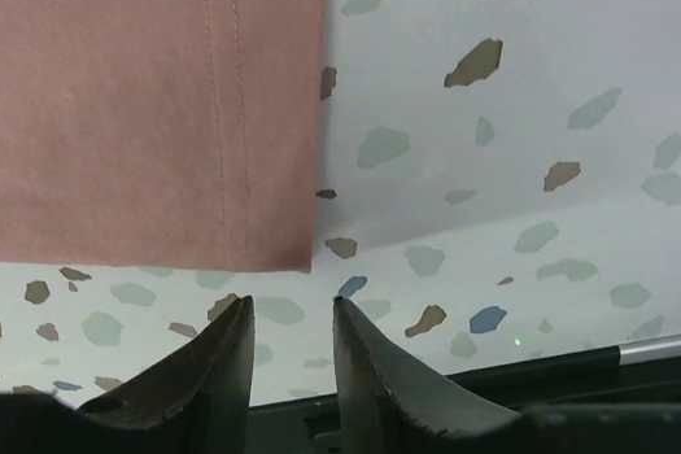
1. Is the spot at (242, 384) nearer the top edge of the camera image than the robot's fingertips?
No.
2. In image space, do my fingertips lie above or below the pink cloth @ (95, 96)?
In the picture, the fingertips are below the pink cloth @ (95, 96).
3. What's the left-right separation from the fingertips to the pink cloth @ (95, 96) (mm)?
Roughly 51mm to the left.
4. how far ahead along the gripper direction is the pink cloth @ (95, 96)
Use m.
That'd be 0.032m.
